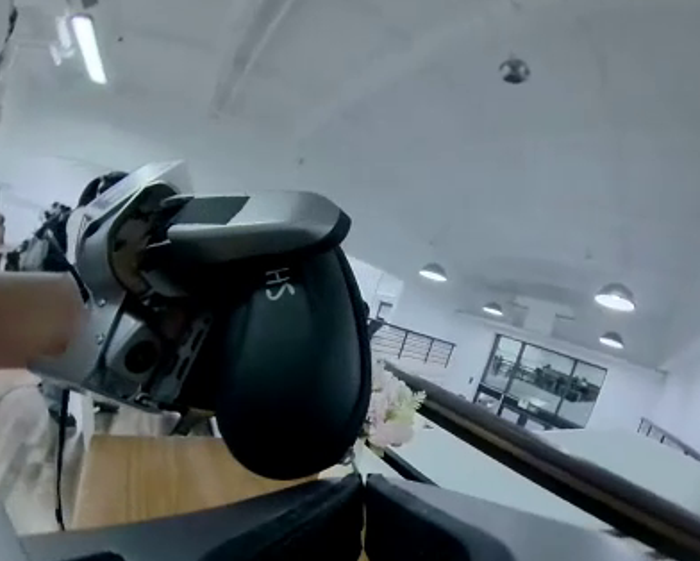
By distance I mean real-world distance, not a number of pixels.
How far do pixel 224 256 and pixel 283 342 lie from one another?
45 millimetres

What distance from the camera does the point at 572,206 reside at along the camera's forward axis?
2.859 m

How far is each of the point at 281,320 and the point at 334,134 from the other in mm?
3880

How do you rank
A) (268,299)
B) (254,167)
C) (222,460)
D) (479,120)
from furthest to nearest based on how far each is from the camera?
(254,167)
(479,120)
(222,460)
(268,299)

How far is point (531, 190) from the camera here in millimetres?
3037

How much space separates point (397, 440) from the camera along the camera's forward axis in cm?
34.7

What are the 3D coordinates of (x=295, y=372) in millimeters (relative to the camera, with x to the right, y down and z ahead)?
(-21, 34, 96)

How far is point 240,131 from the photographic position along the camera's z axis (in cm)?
366.4

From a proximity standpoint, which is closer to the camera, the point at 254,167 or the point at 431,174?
the point at 431,174

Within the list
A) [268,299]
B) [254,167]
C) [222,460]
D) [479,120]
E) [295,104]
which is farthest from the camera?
[254,167]

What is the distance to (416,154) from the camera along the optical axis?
11.027 ft

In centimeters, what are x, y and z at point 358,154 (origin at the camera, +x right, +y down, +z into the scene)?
(9.4, -173.4, 366.9)

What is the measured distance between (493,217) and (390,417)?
13.804 feet

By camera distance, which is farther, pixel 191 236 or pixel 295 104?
pixel 295 104

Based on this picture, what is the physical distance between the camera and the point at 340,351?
101mm

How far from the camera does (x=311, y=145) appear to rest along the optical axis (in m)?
3.715

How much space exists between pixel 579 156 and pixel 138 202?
3.519 meters

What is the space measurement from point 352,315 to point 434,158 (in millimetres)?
3719

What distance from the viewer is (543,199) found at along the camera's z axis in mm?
3041

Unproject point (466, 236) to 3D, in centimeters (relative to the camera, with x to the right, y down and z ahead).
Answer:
(199.7, -81.1, 448.1)

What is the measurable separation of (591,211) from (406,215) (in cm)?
275.6

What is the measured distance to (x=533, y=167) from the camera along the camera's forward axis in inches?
107.49

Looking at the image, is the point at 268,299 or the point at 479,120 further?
the point at 479,120
